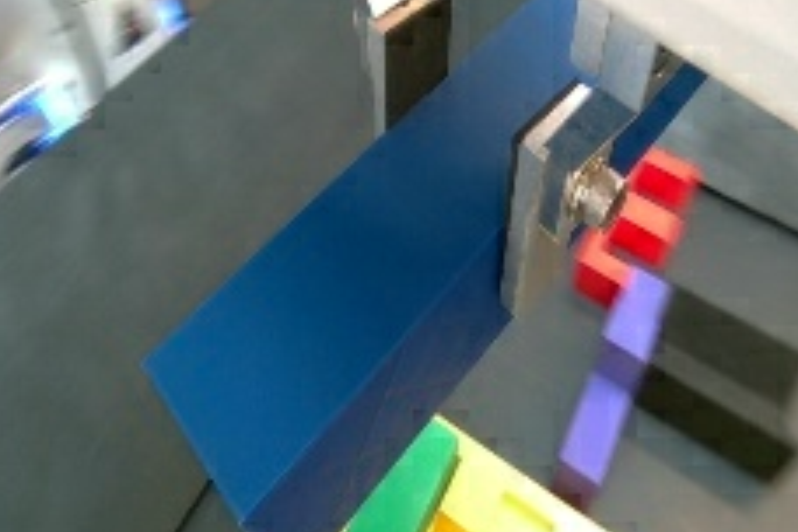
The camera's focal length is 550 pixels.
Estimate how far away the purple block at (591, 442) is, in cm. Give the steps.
Real span ~ 3.0 cm
Edges: (569, 435), (612, 450)
Span in pixels = sqrt((612 - 569)**2 + (450 - 435)**2) = 46 px
Distance from the camera = focal length * real span / span in pixels = 550 * 3.0 / 46 = 35.9 cm
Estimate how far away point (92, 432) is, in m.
0.379
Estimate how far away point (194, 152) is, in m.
0.432
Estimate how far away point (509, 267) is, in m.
0.149
